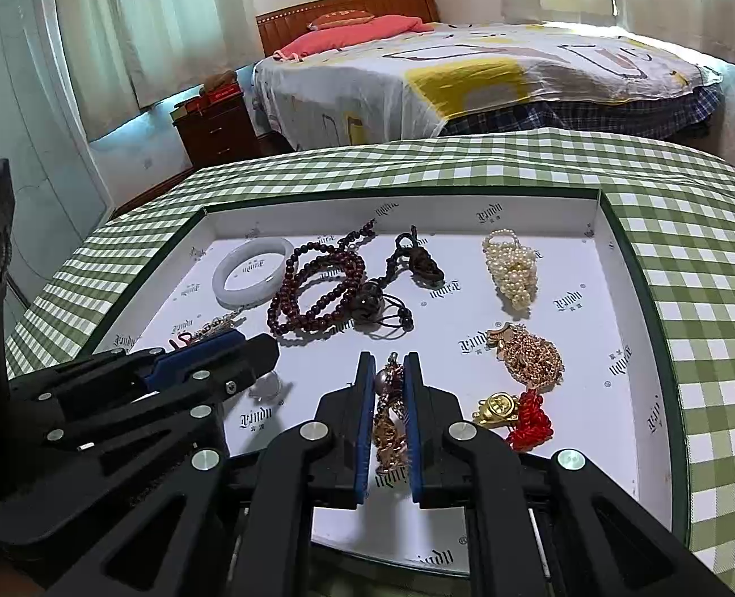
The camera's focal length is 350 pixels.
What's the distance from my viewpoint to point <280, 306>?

Close to 218 millimeters.

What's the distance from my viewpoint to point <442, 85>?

Close to 433 millimeters.

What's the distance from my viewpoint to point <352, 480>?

Close to 65 millimeters.

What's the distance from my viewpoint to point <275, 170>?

Close to 409 millimeters.

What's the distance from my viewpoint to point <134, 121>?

Close to 1771 millimeters.

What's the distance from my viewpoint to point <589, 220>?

Close to 194 millimeters.

